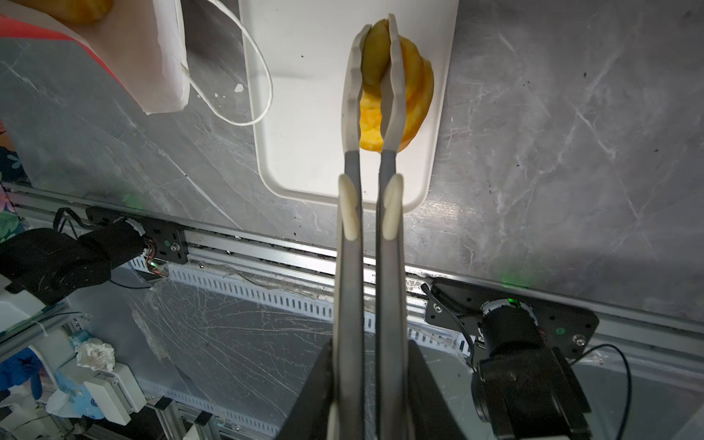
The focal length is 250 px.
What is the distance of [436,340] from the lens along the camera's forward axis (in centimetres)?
35.8

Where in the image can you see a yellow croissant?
(415, 83)

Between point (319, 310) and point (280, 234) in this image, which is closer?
point (280, 234)

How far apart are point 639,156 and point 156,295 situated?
764mm

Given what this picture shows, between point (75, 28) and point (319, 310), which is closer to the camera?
point (75, 28)

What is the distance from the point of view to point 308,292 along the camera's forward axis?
0.396 m

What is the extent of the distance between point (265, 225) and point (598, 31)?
0.424 m

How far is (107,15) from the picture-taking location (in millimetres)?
261

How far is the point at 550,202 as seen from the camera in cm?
27.2

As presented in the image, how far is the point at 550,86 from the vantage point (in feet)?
0.770

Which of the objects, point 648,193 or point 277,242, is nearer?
point 648,193

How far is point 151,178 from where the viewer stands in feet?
1.287

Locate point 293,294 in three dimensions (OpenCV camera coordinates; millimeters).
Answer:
(-123, 127, 406)

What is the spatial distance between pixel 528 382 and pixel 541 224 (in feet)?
0.504

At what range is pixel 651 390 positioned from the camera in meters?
0.320

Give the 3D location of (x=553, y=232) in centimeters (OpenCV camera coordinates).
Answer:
(21.1, 2.1, 28.2)

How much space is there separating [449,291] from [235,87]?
366 mm

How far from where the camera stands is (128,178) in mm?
404
